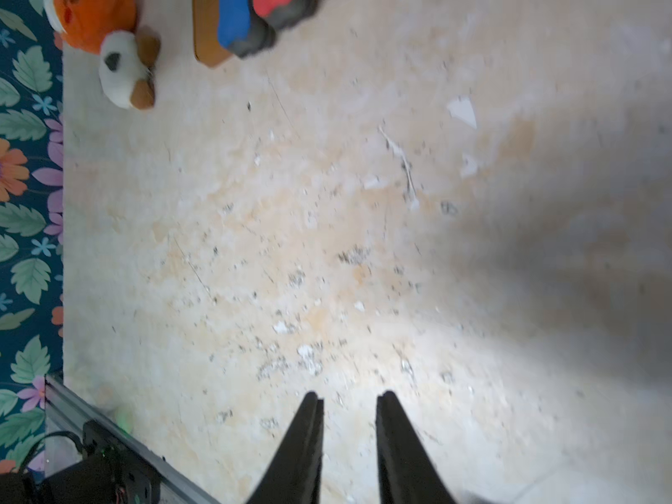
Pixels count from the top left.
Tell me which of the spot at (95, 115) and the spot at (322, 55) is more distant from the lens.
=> The spot at (95, 115).
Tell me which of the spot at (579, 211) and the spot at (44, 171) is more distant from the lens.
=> The spot at (44, 171).
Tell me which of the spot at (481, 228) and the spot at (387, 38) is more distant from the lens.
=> The spot at (387, 38).
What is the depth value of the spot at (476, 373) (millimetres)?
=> 151 millimeters.
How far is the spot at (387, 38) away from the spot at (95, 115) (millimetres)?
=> 465 millimeters.
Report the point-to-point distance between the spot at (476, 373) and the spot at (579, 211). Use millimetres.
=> 89 millimeters.
